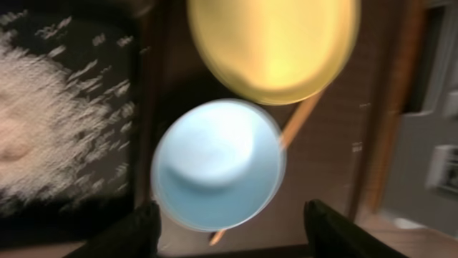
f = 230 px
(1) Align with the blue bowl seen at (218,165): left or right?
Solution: left
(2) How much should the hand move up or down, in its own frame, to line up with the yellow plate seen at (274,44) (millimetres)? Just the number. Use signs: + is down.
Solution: -44
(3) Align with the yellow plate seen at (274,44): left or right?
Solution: right
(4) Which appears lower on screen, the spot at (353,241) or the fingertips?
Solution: the spot at (353,241)
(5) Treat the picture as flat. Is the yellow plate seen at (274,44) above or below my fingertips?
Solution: above
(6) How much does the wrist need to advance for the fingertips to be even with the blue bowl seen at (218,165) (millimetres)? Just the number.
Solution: 139
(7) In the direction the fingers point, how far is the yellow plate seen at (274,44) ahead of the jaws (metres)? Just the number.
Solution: 0.198
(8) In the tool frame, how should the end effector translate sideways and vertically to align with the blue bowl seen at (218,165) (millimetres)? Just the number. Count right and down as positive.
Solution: [-13, 75]
